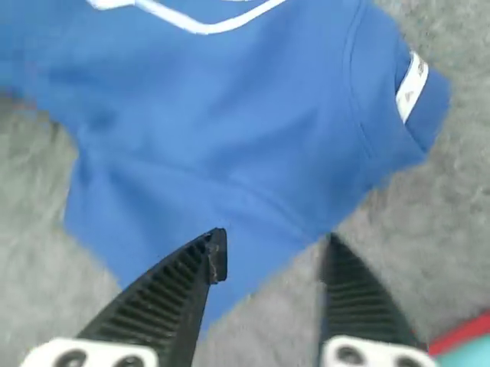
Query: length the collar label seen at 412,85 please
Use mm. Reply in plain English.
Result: Best guess, 36 mm.
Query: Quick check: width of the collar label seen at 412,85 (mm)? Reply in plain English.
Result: Close to 14 mm.
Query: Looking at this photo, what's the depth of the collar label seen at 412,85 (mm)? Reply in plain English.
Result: 206 mm or so.
